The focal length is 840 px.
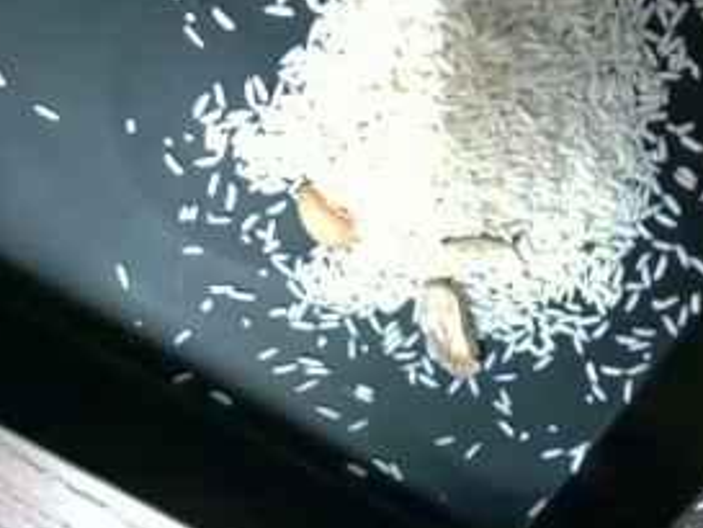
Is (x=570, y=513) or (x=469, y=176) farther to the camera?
(x=570, y=513)

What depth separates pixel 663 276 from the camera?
21.7cm

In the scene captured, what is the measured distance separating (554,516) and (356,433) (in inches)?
2.45

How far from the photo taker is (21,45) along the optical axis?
8.40 inches

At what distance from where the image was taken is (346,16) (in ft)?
0.67

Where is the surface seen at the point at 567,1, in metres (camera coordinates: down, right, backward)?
(-0.063, 0.052, -0.200)

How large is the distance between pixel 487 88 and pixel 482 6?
1.9 centimetres

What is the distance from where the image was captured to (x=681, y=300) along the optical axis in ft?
0.72

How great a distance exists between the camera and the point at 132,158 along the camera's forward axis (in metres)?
0.22

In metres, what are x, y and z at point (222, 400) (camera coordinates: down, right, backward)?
(0.038, -0.035, -0.234)

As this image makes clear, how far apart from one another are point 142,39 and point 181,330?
7.5 cm

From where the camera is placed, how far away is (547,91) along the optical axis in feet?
0.67

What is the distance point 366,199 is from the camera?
0.703 ft

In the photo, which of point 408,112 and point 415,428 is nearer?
point 408,112

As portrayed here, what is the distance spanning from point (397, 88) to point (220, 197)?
53 mm

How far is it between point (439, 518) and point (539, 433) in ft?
0.13

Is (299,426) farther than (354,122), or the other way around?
(299,426)

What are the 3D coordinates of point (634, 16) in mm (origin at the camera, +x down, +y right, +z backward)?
(-60, 69, -201)

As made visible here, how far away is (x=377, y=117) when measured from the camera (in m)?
0.21

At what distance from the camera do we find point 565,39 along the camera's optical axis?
0.20 m

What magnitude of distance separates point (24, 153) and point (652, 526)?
7.21 inches
